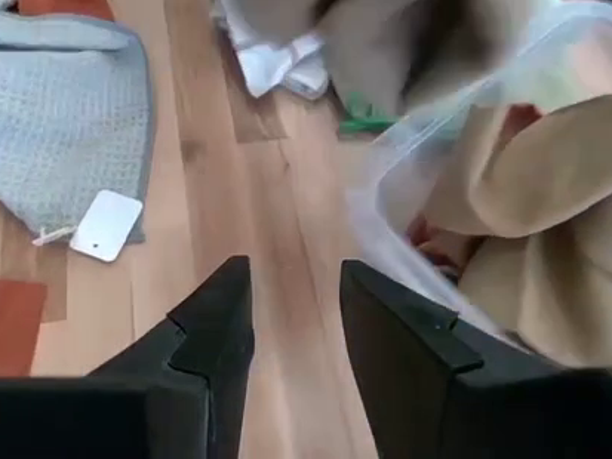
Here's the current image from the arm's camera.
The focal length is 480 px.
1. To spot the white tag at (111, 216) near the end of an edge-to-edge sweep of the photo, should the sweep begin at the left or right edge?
right
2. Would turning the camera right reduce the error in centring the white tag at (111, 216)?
no
